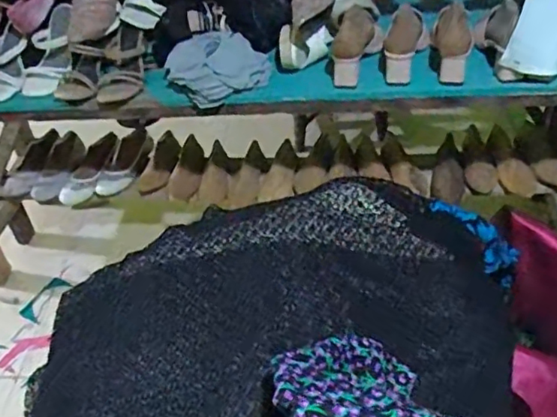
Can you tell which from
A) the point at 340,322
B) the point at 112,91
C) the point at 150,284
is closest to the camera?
the point at 340,322

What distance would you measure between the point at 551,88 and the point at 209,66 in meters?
0.664

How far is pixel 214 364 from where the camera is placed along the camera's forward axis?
697mm

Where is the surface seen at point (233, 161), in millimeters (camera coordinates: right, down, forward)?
(-128, -135, 1663)

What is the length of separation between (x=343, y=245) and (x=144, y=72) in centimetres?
65.3

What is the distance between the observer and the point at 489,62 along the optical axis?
118.3 centimetres

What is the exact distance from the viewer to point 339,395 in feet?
1.798

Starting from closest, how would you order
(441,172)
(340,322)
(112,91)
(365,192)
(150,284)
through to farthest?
(340,322)
(150,284)
(365,192)
(112,91)
(441,172)

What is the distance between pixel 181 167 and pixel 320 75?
555mm

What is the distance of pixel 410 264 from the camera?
2.688 ft

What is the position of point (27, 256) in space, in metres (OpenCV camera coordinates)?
(-0.771, 0.149, 1.778)

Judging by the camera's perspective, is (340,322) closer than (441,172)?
Yes

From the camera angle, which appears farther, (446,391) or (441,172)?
(441,172)

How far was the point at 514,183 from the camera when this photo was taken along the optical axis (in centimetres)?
144.2

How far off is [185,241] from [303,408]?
414mm

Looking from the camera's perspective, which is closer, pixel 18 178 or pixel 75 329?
pixel 75 329

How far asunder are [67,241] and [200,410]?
1.336 metres

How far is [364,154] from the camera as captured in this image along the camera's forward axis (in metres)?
1.592

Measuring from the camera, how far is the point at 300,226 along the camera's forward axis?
814 millimetres

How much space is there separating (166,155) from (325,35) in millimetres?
636

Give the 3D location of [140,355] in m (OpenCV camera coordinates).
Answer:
(-0.180, 0.191, 0.755)

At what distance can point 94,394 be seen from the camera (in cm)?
75.9

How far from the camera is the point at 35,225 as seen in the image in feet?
6.090
